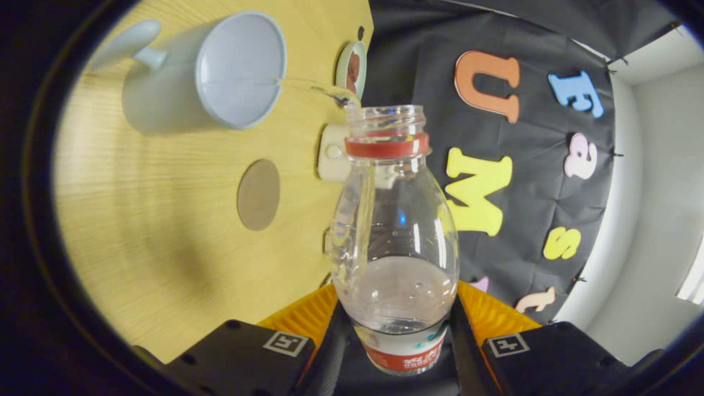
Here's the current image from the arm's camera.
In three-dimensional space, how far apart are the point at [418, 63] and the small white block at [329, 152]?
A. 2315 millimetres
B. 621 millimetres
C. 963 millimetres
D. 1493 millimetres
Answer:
B
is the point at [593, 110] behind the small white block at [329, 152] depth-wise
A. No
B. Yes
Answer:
B
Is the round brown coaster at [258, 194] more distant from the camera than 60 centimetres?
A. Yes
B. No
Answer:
B
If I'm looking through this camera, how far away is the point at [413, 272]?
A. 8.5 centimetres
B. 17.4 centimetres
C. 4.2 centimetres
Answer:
A
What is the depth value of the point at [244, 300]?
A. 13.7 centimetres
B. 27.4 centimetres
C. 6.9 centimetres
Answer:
B
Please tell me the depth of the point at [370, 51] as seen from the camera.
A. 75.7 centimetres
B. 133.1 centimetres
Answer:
A
